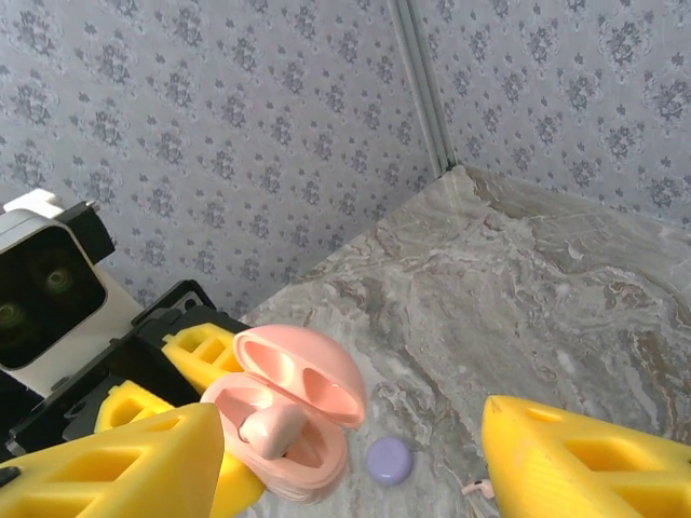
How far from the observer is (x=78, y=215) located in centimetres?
16.0

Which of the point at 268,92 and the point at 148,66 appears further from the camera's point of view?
the point at 268,92

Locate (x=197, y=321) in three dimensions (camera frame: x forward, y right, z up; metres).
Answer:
(0.173, -0.062, -0.025)

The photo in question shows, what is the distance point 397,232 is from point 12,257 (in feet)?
2.194

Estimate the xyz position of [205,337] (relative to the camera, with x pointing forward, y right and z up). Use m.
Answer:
(0.170, -0.057, -0.031)

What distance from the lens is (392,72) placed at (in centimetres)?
79.1

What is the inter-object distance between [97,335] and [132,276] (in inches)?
22.25

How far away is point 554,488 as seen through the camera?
6.3 centimetres

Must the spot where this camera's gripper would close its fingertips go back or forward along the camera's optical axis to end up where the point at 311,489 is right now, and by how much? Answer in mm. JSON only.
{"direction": "forward", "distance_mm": 21}

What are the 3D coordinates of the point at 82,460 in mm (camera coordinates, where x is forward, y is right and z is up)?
(69, -44, -33)

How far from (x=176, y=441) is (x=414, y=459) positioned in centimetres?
43.1

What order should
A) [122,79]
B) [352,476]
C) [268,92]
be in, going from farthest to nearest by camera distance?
[268,92]
[122,79]
[352,476]

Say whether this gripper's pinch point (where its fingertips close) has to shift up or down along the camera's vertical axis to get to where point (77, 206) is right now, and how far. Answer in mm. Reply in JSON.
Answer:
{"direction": "up", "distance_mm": 56}

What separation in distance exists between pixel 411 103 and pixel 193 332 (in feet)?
2.545

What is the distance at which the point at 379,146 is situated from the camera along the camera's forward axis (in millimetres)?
840

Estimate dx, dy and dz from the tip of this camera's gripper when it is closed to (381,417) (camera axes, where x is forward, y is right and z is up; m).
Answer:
(0.407, 0.040, -0.152)

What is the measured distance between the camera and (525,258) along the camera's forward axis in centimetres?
60.8

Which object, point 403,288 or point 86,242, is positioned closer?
point 86,242

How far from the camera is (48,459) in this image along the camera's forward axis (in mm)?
67

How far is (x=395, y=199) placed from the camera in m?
0.910

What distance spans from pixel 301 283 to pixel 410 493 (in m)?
0.416

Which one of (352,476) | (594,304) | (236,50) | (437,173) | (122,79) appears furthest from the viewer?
(437,173)

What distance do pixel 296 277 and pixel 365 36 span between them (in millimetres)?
467

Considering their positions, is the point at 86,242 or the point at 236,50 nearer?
the point at 86,242

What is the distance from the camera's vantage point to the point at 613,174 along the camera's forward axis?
0.607 meters

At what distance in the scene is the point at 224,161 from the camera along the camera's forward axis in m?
0.696

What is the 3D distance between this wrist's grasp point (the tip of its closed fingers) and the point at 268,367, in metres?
0.047
